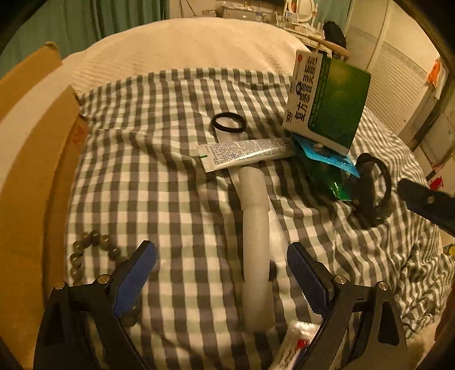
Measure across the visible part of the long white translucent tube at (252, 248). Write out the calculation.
Physical size ≈ 1.9 cm
Opposite edges: (242, 249), (270, 248)
Size in pixels = √((270 - 242)² + (249 - 248)²) = 28 px
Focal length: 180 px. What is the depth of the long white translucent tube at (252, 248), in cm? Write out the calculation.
Distance = focal length × physical size / size in pixels = 180 × 1.9 / 28 = 12.2 cm
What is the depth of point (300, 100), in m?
0.13
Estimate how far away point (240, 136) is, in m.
0.17
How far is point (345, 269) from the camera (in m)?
0.11
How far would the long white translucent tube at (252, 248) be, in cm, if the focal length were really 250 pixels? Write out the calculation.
Distance = focal length × physical size / size in pixels = 250 × 1.9 / 28 = 17.0 cm
